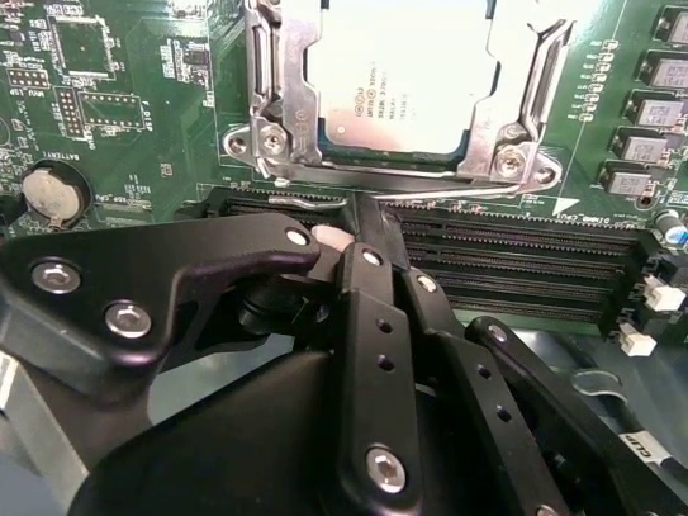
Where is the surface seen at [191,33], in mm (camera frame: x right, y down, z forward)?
(-43, -64, 140)

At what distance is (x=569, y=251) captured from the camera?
0.550 ft

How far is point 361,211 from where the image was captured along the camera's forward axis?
14.4cm

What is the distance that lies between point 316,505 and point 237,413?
1.7 centimetres

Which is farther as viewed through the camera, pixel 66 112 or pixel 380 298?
pixel 66 112

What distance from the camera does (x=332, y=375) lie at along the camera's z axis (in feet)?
0.27

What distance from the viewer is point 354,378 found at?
76 mm

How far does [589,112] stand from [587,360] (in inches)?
3.57

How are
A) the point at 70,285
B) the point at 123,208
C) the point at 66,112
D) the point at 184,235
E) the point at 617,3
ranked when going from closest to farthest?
the point at 70,285, the point at 184,235, the point at 617,3, the point at 66,112, the point at 123,208

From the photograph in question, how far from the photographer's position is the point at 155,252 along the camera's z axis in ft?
0.28

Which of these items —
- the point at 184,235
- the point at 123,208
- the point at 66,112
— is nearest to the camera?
the point at 184,235

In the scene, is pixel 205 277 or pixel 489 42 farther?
pixel 489 42

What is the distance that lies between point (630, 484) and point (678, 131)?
104 millimetres

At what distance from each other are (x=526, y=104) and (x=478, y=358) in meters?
0.08

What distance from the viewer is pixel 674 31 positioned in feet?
0.40

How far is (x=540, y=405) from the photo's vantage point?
0.339ft

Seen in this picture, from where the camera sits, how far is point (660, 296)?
154mm

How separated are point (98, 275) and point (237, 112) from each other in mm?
92

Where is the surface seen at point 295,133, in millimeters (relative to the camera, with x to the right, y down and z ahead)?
(-14, -37, 147)

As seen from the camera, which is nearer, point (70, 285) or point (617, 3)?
point (70, 285)

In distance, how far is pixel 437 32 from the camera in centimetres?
12.6

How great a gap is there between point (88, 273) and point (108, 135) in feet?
0.35

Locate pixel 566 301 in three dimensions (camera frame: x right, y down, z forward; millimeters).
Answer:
(79, 15, 178)
